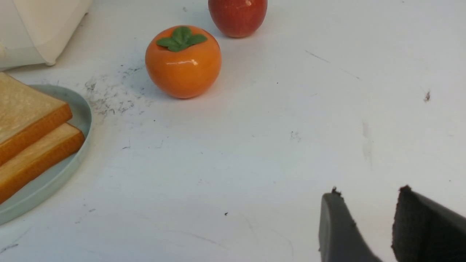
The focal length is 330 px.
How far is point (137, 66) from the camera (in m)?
0.435
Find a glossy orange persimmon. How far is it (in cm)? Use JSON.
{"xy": [182, 62], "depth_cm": 33.3}
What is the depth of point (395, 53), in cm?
42.3
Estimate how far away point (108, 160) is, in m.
0.309
